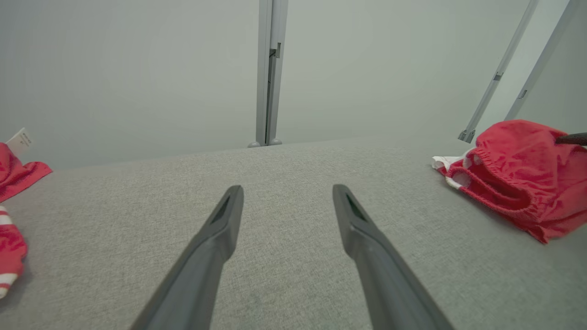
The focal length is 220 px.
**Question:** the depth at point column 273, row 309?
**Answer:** 0.145 m.

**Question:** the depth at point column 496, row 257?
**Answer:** 0.204 m.

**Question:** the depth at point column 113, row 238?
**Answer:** 0.179 m.

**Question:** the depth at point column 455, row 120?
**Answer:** 1.015 m.

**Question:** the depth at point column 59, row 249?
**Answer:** 0.165 m.

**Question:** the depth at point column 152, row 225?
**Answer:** 0.195 m.

